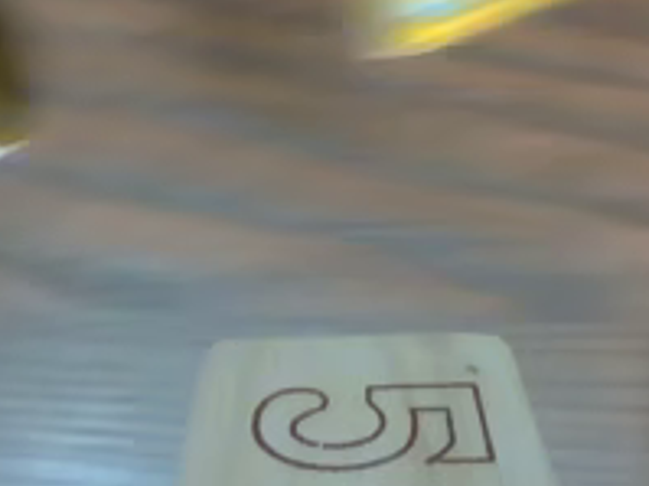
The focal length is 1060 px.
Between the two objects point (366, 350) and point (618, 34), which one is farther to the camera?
point (618, 34)

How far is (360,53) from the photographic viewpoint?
19.8 cm

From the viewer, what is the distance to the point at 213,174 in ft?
0.658

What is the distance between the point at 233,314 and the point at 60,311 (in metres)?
0.033

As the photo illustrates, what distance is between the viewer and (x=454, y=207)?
0.204 metres

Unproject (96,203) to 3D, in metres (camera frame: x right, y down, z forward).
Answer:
(-0.043, -0.007, 0.200)

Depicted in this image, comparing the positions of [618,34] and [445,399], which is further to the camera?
[618,34]

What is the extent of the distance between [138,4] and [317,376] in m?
0.117

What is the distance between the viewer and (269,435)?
0.088m

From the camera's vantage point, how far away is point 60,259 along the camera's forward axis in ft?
0.661

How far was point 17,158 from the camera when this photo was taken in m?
0.198

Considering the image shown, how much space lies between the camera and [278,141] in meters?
0.200

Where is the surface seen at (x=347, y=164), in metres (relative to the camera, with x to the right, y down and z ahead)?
(0.004, -0.015, 0.201)

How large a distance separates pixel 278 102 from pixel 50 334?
62mm

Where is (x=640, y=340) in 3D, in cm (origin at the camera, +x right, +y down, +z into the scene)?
(6.3, 1.9, 21.1)

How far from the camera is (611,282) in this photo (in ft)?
0.684

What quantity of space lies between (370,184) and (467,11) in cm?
4.5

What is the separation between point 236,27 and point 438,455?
127mm

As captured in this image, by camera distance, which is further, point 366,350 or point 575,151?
point 575,151

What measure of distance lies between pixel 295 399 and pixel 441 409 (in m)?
0.013

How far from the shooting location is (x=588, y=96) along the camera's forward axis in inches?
7.94
